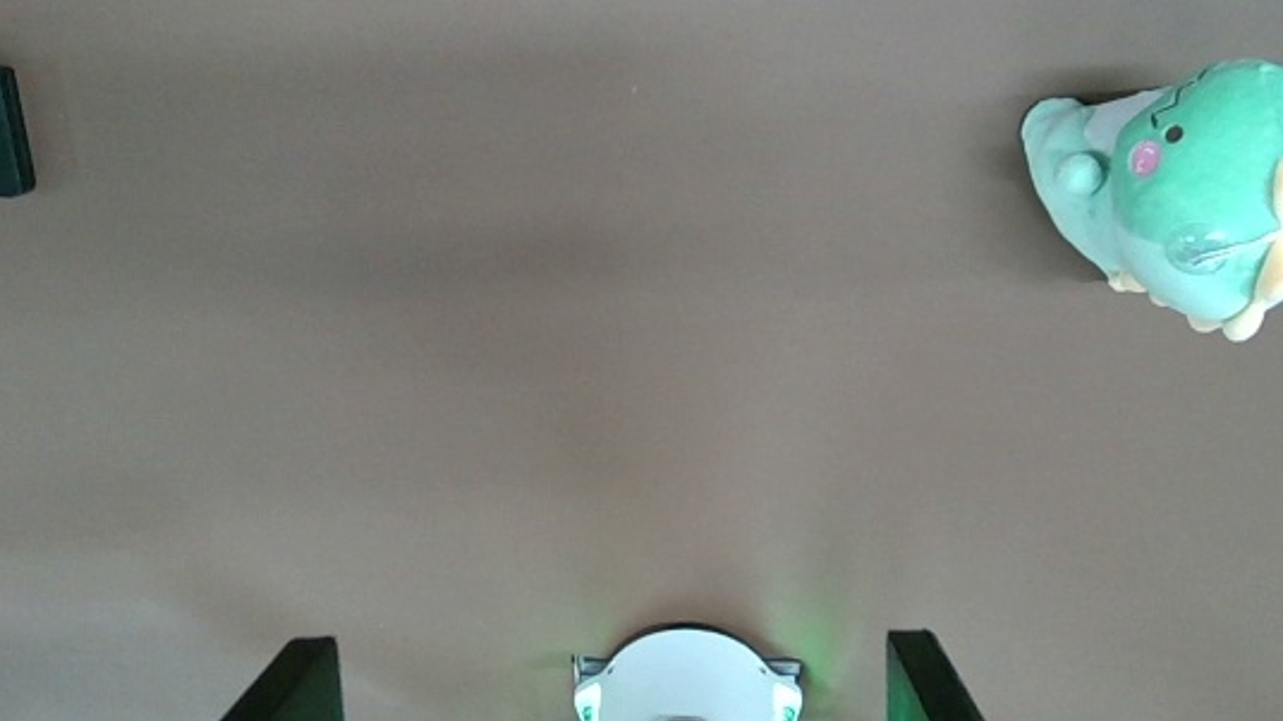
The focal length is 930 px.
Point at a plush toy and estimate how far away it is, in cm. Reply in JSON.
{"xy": [1205, 190], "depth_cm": 41.8}
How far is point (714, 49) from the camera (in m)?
0.563
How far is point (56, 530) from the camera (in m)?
0.734
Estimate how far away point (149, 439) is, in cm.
69.4
